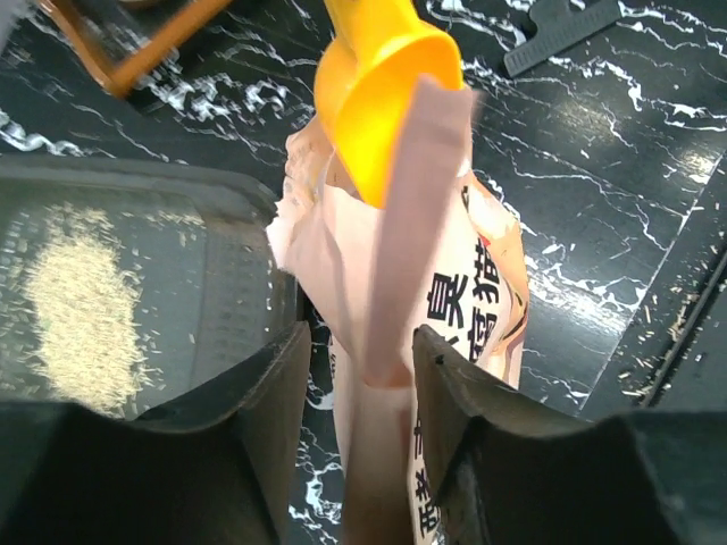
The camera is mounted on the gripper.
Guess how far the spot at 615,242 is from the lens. 13.8 in
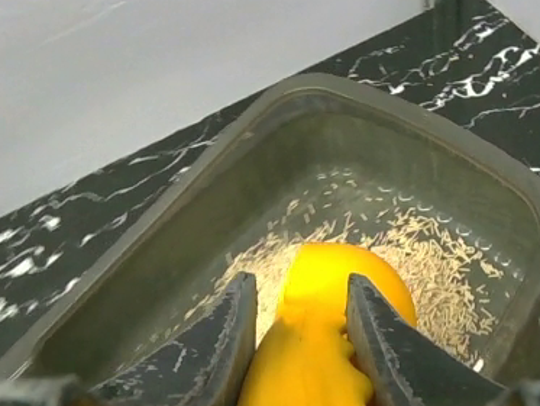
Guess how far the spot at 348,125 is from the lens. 16.7 in
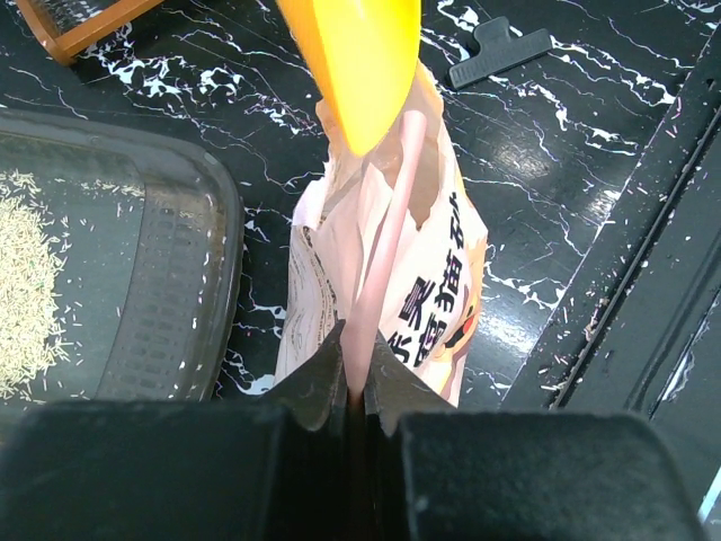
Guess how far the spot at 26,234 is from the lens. 15.5 in
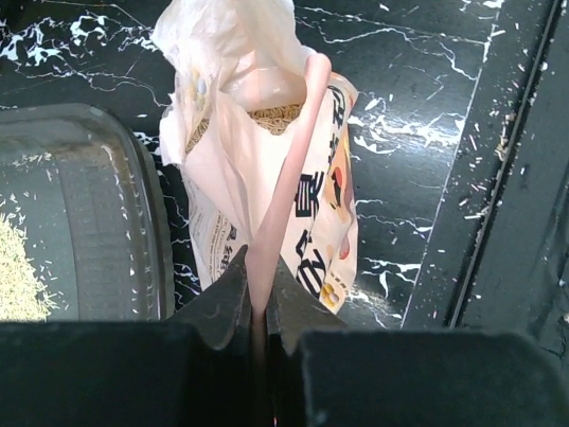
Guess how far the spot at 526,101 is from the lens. 13.6 in
